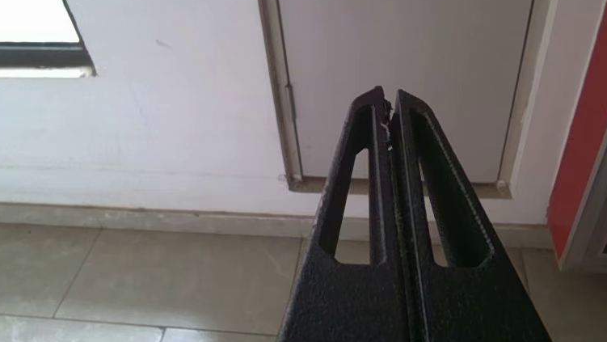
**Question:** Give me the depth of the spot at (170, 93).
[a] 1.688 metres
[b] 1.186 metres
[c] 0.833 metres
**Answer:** [b]

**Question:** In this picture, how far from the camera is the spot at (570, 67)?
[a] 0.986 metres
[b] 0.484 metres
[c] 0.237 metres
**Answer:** [a]

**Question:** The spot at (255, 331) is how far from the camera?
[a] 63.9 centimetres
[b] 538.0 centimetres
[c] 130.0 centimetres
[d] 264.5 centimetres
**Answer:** [c]

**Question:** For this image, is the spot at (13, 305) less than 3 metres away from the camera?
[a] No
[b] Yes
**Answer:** [b]

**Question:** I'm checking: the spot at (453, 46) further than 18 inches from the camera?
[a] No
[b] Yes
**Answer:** [b]

